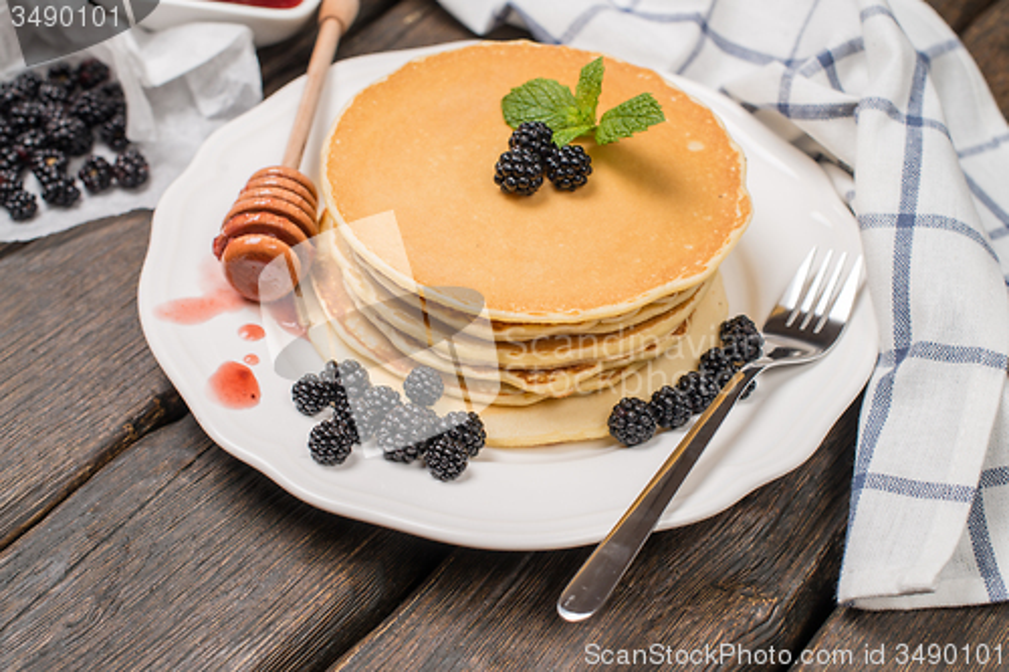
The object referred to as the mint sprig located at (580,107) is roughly 6.5 cm long.
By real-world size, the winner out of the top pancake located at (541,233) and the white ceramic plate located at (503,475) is the white ceramic plate.
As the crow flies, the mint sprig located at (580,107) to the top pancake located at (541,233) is 5.8 cm.
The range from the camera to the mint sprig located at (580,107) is 41.9 cm.
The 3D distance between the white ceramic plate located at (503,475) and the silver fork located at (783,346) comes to 12.6 cm.
